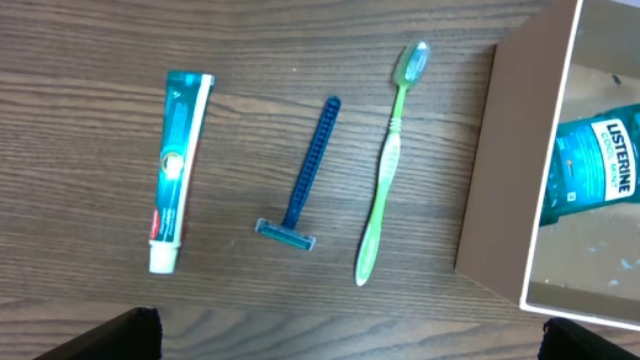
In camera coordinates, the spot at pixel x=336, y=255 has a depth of 30.4 cm.
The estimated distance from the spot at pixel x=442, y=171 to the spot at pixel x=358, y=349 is 15.2 cm.
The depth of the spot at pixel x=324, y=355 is 30.2 cm.
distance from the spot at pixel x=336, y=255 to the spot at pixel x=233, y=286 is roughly 8.0 cm
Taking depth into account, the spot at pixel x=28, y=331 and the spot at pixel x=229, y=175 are 18.0 cm apart.
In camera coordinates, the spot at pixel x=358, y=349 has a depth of 30.3 cm.
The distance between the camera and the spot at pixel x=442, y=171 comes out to 30.8 cm.
